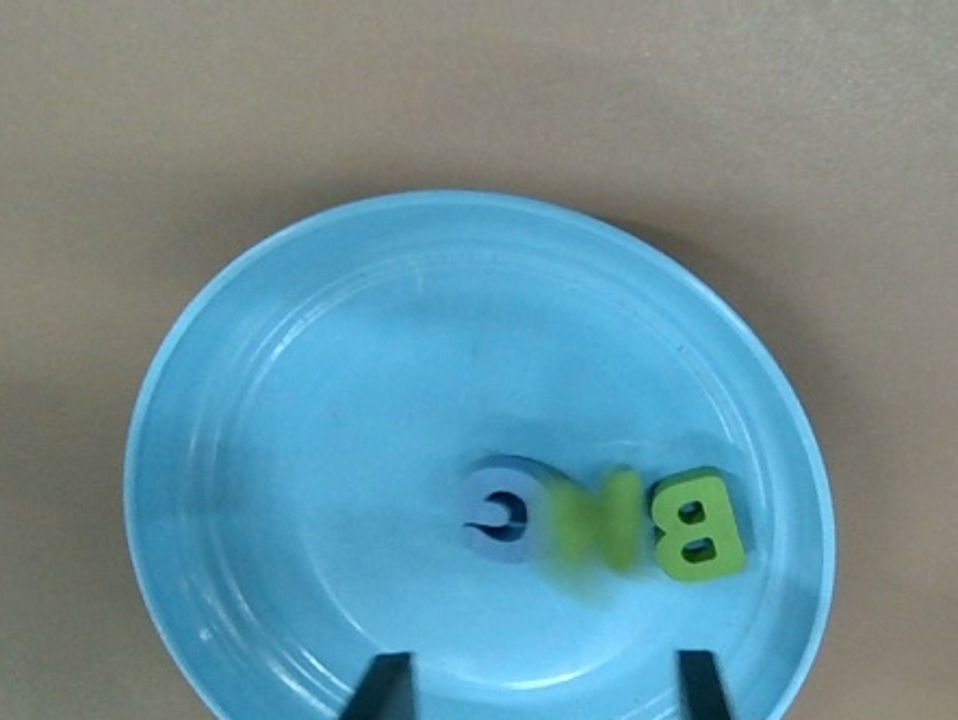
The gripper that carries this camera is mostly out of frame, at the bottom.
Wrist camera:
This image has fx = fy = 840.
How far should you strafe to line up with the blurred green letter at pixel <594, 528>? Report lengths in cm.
Right by 1 cm.
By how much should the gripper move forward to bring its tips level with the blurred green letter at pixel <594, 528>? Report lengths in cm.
8 cm.
